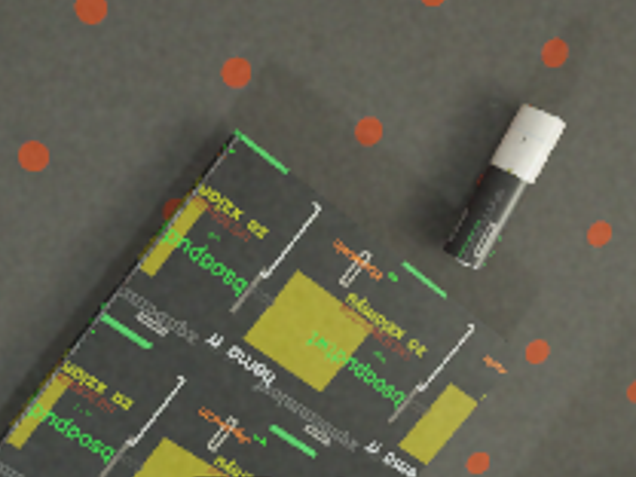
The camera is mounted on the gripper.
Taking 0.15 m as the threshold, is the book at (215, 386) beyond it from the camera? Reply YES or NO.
YES.
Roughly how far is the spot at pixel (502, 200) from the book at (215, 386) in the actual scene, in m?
~0.13 m.
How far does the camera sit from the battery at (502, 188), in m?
~0.35 m.
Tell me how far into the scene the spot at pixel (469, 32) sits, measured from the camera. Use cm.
~35 cm.
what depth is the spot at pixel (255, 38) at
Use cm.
~33 cm.
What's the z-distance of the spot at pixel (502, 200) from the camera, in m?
~0.35 m.
